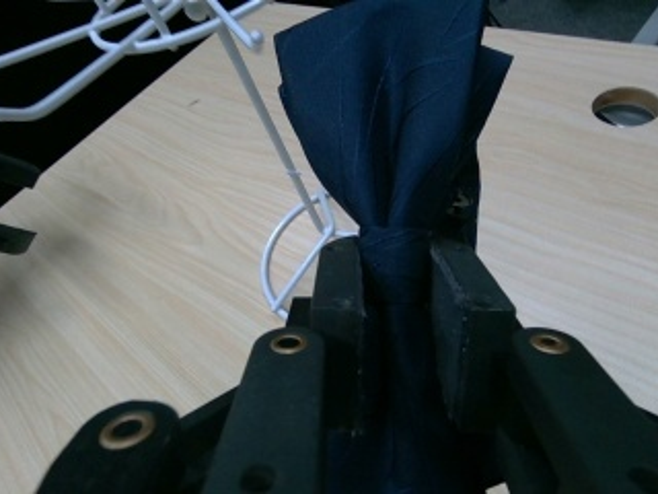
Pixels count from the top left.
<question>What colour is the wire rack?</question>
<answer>white</answer>
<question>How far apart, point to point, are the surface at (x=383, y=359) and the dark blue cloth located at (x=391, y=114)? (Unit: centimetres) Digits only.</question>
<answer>5.2</answer>
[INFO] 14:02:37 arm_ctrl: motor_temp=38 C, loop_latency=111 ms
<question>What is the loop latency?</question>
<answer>111 ms</answer>
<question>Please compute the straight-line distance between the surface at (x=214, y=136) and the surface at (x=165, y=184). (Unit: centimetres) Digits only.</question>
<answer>7.5</answer>
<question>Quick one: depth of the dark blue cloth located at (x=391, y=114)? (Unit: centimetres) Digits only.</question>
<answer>9.5</answer>
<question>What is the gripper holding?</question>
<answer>a dark blue cloth</answer>
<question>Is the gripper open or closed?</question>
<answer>closed on something</answer>
